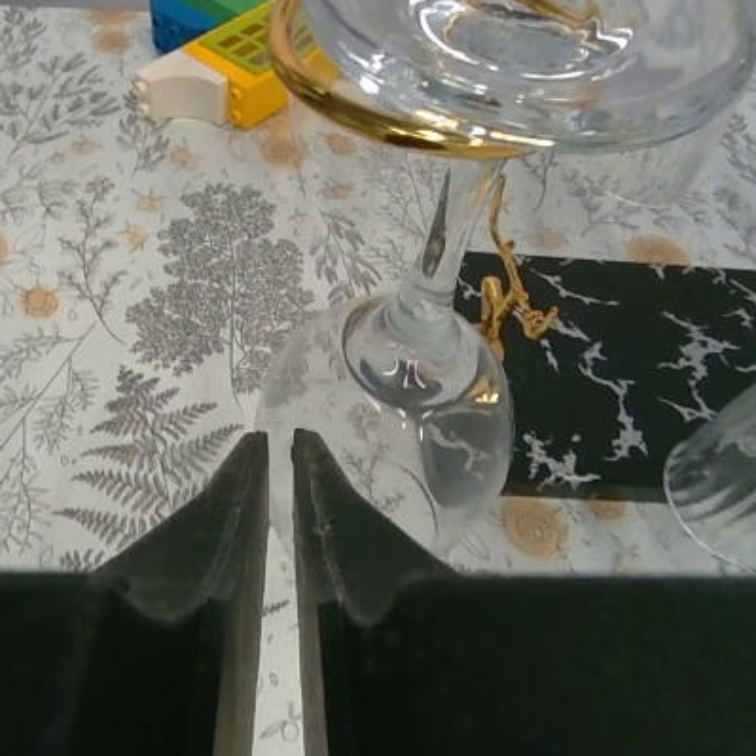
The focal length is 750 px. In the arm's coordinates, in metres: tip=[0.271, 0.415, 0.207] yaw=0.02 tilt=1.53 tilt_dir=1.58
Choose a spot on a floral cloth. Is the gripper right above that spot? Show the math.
Floral cloth: pixel (44, 372)
Going straight down, the gripper lands at: (249, 687)
Error right in the image ≈ -0.109 m
Error up in the image ≈ 0.147 m
Image right, in the arm's axes = (cos(yaw), sin(yaw)) = (cos(0.02), sin(0.02)) = (1.000, 0.020)
Image up, in the arm's axes = (-sin(yaw), cos(yaw)) = (-0.020, 1.000)
Move = error right × image right + error up × image up = -0.109 × (1.000, 0.020) + 0.147 × (-0.020, 1.000) = (-0.112, 0.145) m
New position = tip + move = (0.271, 0.415) + (-0.112, 0.145) = (0.159, 0.560) m
Length of the move = √((-0.112)² + 0.145²) = 0.183 m
Lined up (within 0.02 m)? 0.183 ≥ 0.02, so no
